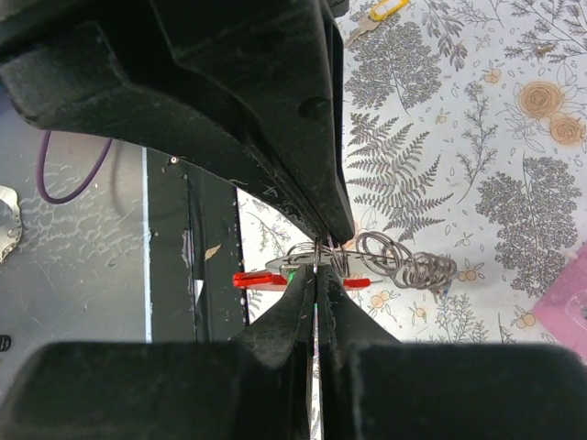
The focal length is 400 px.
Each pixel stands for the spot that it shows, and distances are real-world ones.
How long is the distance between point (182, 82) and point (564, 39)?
1.468 feet

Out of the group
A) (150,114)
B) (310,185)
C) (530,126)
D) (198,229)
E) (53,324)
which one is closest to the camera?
(150,114)

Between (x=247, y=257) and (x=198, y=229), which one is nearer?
(x=247, y=257)

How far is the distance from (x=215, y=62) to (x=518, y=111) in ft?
1.31

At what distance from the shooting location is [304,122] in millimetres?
99

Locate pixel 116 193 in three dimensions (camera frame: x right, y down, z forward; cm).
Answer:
(-23.4, -3.4, 53.9)

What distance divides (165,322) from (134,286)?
0.07 m

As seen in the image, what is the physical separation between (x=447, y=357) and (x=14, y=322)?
2.159ft

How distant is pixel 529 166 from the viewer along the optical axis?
36.4cm

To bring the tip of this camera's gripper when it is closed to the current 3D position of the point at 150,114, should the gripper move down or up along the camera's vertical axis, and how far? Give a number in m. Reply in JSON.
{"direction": "up", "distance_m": 0.040}

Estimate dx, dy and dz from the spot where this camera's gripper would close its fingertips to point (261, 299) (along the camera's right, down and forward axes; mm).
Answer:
(-43, 66, 282)

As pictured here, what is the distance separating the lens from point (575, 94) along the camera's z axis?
36.4 cm

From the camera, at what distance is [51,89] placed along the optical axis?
0.07m

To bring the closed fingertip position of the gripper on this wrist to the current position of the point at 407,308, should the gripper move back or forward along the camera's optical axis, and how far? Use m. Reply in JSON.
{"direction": "forward", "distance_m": 0.225}

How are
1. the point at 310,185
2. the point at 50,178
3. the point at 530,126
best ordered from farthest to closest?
the point at 50,178 > the point at 530,126 > the point at 310,185

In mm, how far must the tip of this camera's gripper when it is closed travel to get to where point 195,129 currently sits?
77

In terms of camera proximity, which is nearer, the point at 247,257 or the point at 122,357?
the point at 122,357

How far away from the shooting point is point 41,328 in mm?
529

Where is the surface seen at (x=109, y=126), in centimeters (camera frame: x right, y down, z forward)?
(-3.5, -1.8, 7.7)

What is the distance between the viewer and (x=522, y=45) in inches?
15.48

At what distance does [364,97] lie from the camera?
0.44 m

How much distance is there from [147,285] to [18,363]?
0.21 meters

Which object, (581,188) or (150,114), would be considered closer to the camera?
(150,114)

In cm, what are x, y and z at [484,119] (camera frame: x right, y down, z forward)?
(19.4, -10.2, 39.0)

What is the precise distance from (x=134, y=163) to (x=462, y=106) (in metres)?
0.41

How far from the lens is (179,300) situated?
0.47m

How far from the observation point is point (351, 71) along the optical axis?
1.499 feet
